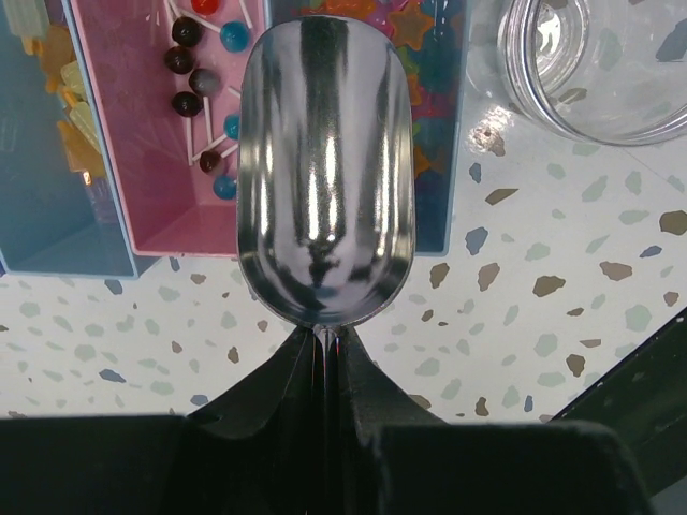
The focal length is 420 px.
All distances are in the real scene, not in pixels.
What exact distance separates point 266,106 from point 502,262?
18.9cm

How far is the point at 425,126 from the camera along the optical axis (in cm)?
21.9

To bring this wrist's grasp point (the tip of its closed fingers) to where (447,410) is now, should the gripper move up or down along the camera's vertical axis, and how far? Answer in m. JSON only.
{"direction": "down", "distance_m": 0.090}

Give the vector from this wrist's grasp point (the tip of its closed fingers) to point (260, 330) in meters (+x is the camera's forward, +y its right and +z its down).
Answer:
(0.154, -0.057, 0.026)

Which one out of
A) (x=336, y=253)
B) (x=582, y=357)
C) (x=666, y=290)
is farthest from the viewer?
(x=582, y=357)

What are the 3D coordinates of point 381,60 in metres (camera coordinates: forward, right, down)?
(0.123, 0.009, -0.059)

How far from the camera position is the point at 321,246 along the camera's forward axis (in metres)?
0.124

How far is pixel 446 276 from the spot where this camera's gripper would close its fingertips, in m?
0.140

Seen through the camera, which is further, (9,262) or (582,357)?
(582,357)

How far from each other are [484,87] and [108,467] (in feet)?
0.766

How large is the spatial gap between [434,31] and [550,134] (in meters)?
0.084

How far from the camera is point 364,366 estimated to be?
0.345ft

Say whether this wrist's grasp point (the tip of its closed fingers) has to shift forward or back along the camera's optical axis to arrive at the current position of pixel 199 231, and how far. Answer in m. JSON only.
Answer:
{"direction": "forward", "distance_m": 0.068}

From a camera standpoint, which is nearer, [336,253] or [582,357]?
[336,253]

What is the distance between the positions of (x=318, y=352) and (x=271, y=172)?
55 mm

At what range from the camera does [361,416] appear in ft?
0.245

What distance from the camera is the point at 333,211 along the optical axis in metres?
0.123

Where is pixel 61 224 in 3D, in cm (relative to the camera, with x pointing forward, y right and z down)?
(24.5, -17.0, -2.1)

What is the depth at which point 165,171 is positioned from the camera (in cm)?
22.2

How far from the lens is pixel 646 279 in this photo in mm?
256

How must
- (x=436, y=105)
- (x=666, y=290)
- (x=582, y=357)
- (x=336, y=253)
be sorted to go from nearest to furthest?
1. (x=336, y=253)
2. (x=436, y=105)
3. (x=666, y=290)
4. (x=582, y=357)

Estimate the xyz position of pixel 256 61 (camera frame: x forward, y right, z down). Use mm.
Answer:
(125, -28, -60)

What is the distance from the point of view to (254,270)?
0.421ft

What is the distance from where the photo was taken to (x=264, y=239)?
125 mm

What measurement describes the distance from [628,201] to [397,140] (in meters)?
0.182

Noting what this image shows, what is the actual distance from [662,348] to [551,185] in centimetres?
14.2

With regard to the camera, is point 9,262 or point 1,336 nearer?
point 9,262
